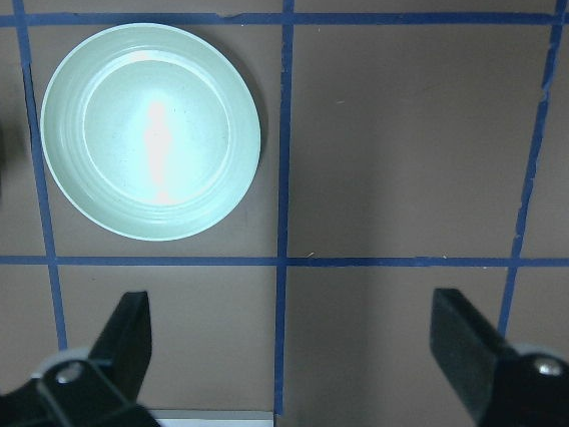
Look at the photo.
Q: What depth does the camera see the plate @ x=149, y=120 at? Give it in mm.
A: 437 mm.
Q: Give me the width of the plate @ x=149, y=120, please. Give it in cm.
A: 19.6 cm.
